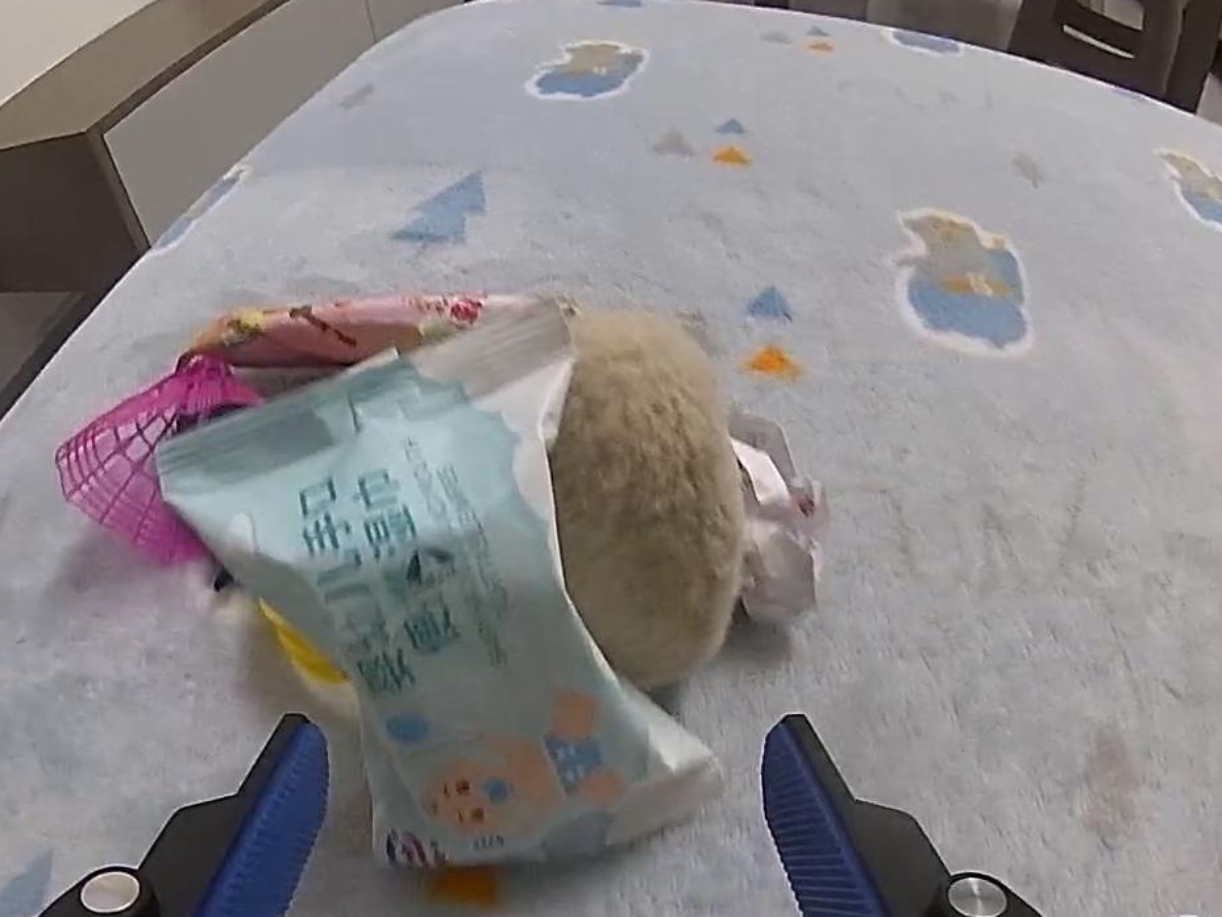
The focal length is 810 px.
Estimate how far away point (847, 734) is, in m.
0.172
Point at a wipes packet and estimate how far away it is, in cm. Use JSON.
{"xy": [382, 506], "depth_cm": 12.2}
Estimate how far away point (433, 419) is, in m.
0.132
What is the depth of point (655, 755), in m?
0.143
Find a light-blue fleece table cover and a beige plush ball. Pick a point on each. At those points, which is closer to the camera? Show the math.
Light-blue fleece table cover: at (1187, 613), depth ≈ 17.5 cm
Beige plush ball: at (645, 471), depth ≈ 13.5 cm
Compare the depths: 13.5 < 17.5
Closer: beige plush ball
